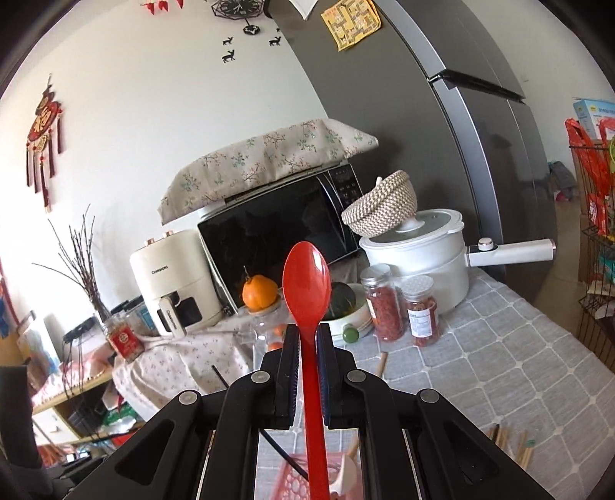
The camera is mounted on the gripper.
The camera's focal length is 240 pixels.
Q: Could you estimate how far the red spoon at pixel (308, 277) is from the camera in inches? No need to be exact.
A: It's roughly 5 inches from the lens.
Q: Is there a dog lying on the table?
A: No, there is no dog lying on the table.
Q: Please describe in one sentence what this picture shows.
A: A black gripper holds a utensil upright in front of a table with jars, a white pot and kitchen appliances, with a tall dark refrigerator behind them.
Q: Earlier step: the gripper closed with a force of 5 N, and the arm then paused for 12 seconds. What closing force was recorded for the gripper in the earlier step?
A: The recorded closing force was 5 N.
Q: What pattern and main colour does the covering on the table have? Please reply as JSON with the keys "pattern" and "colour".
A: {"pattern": "checked", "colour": "grey"}
